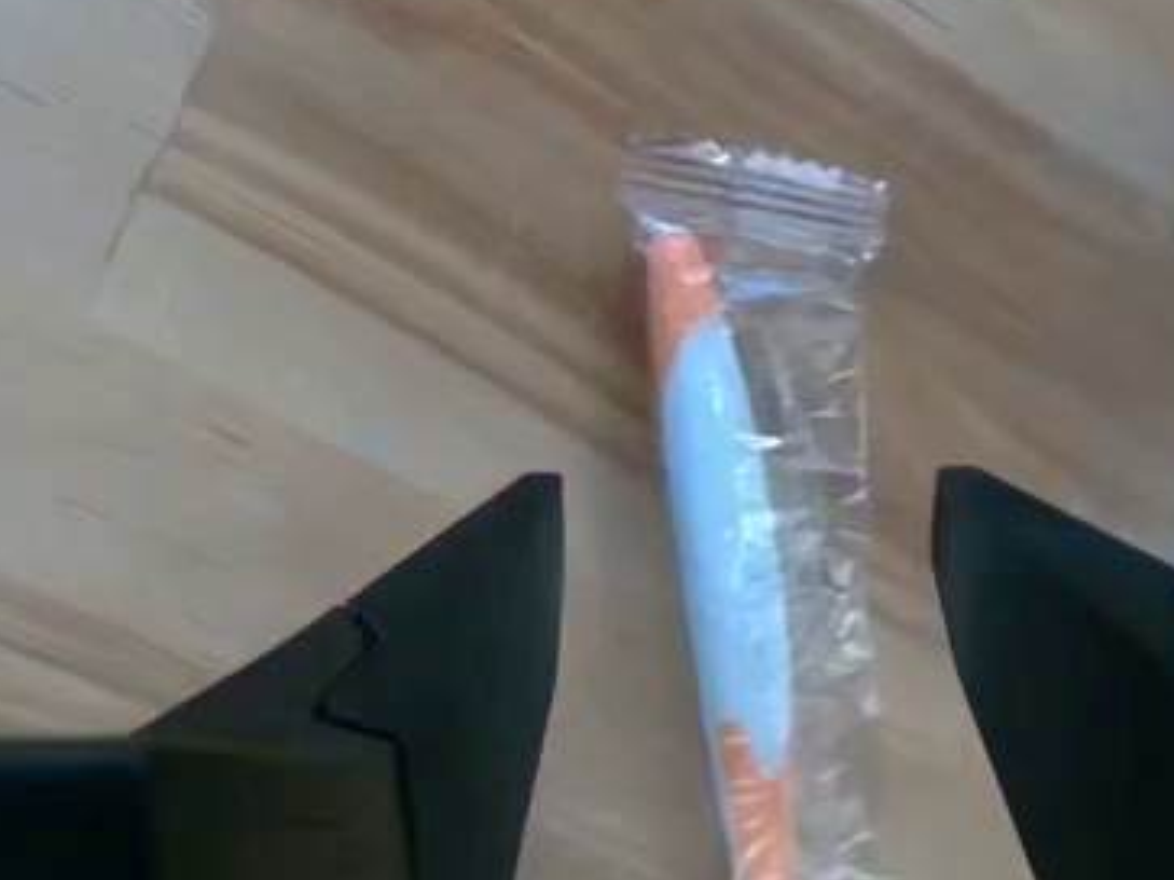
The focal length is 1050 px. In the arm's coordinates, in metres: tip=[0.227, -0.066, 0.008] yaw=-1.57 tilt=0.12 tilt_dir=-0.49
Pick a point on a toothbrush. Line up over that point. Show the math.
Toothbrush: pixel (729, 558)
Where the gripper would land: (747, 445)
Error right in the image: about -0.002 m
Error up in the image: about -0.015 m
Image right, in the arm's axes = (cos(yaw), sin(yaw)) = (cos(-1.57), sin(-1.57)) = (0.001, -1.000)
Image up, in the arm's axes = (-sin(yaw), cos(yaw)) = (1.000, 0.001)
Move = error right * image right + error up * image up = -0.002 * (0.001, -1.000) + (-0.015) * (1.000, 0.001) = (-0.015, 0.002) m
Goal = tip + move = (0.227, -0.066) + (-0.015, 0.002) = (0.212, -0.064) m
Length of the move = sqrt((-0.015)^2 + 0.002^2) = 0.015 m
Lined up before moving (within 0.02 m)? 0.015 < 0.02, so yes
